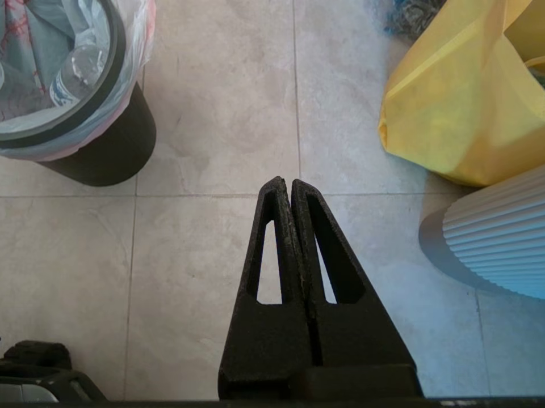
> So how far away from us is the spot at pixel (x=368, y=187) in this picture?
68.5 cm
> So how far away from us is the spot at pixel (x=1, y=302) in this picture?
61.2 cm
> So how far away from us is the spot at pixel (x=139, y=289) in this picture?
62.7 cm
